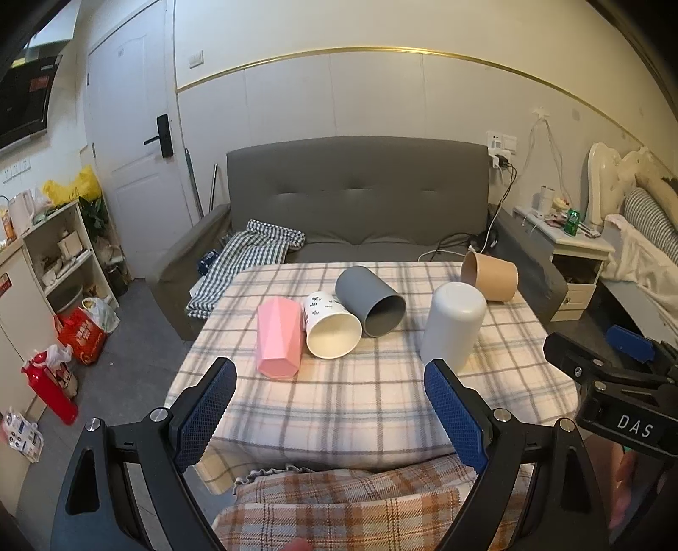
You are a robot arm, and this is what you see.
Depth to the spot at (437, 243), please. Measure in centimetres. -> 101.8 cm
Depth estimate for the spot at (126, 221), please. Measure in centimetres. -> 136.8 cm
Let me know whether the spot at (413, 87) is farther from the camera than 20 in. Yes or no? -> yes
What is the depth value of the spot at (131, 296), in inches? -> 58.9 in
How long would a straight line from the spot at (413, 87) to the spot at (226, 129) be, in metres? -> 0.877 m
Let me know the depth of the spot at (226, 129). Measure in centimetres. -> 100.5 cm
